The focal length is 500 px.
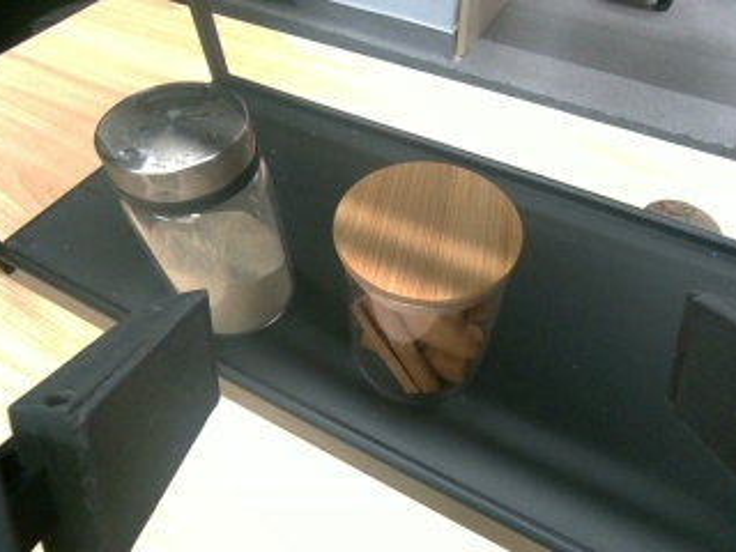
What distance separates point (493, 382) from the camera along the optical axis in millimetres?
227

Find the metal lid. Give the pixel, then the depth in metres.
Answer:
[178,134], 0.173 metres

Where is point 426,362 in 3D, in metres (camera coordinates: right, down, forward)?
(0.023, 0.033, 0.191)

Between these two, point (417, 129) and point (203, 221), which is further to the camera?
point (417, 129)

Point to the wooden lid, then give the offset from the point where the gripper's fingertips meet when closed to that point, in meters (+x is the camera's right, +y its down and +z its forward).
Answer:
[428, 281], offset (0.004, -0.005, 0.044)

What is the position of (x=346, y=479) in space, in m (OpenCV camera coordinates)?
(-0.009, 0.088, 0.216)

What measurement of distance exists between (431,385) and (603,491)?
0.267 feet

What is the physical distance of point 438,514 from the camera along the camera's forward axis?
0.206 metres

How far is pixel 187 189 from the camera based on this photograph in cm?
16.9

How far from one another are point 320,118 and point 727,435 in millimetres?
307

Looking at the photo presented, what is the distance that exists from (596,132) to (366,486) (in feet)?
0.937

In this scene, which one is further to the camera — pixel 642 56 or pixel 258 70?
pixel 642 56

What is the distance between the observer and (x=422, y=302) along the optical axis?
0.502 ft

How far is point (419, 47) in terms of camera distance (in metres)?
1.553

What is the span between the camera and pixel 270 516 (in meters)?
0.208

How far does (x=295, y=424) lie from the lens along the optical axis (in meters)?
0.226

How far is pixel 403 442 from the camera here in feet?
0.688

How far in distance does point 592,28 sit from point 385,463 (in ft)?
6.025

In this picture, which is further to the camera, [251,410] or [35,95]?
[35,95]
